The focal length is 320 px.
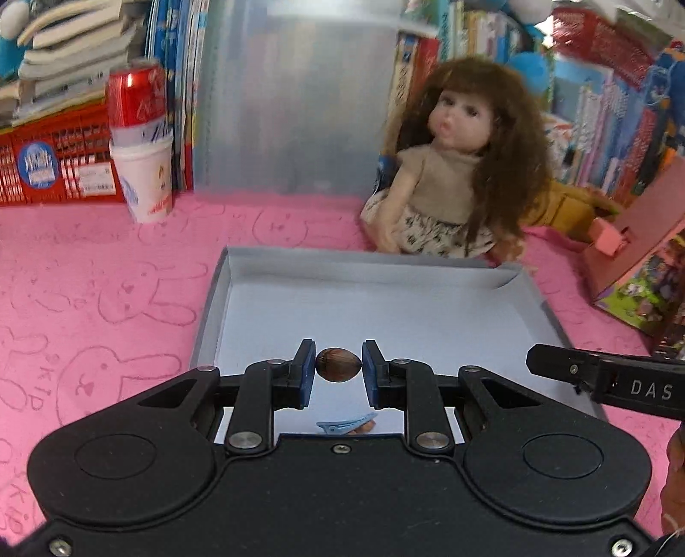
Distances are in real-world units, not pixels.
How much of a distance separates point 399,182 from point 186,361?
10.41 inches

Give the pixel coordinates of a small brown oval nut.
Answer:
(338,364)

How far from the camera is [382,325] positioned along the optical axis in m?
0.261

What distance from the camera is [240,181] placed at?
37.5 cm

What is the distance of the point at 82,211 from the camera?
325mm

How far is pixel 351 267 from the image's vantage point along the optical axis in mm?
283

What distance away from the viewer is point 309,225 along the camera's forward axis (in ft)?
1.203

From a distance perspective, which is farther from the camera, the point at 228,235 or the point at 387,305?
the point at 228,235

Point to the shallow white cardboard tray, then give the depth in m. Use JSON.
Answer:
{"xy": [428, 274], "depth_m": 0.296}

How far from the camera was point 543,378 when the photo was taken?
0.234 metres

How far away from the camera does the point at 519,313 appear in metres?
0.293

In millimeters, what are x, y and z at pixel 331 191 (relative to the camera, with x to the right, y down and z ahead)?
(-13, -100, 400)

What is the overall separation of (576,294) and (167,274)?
1.611 ft

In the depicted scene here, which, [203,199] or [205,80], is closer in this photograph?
[205,80]

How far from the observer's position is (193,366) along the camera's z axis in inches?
6.78

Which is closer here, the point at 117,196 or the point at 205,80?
the point at 205,80

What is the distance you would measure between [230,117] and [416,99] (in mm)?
219

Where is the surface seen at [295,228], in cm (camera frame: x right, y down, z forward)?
(-5.2, -4.7, 35.9)

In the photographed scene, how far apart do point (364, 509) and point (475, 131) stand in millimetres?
315
